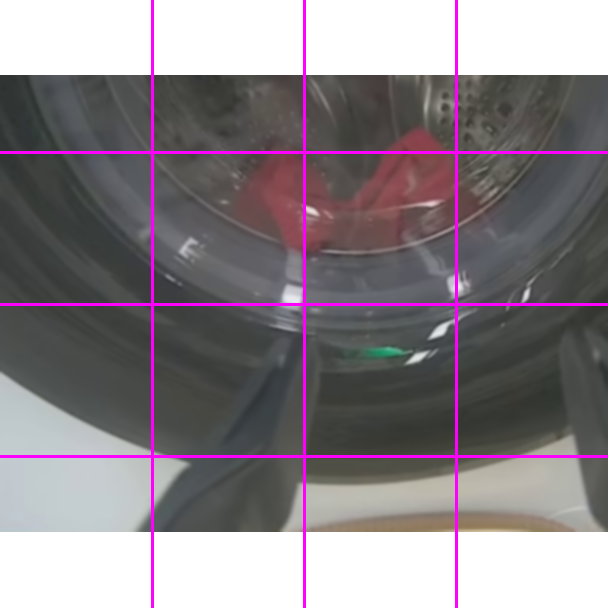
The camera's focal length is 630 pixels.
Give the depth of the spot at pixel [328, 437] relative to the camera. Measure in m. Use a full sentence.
The estimated depth of the spot at pixel [328, 437] from the camera is 0.390 m.
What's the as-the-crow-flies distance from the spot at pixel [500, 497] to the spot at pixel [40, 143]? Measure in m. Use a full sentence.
The spot at pixel [500, 497] and the spot at pixel [40, 143] are 0.385 m apart.
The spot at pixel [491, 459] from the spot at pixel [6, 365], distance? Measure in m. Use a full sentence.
The vector from the spot at pixel [491, 459] to the spot at pixel [6, 365] has a length of 0.286 m.
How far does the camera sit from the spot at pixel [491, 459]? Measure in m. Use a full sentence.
The depth of the spot at pixel [491, 459] is 0.385 m.
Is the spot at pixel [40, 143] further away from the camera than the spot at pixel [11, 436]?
No.
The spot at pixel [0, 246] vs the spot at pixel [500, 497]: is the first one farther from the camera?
No.
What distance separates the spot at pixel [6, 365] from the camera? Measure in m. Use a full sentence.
The distance from the camera to the spot at pixel [6, 365] comes out to 0.381 m.
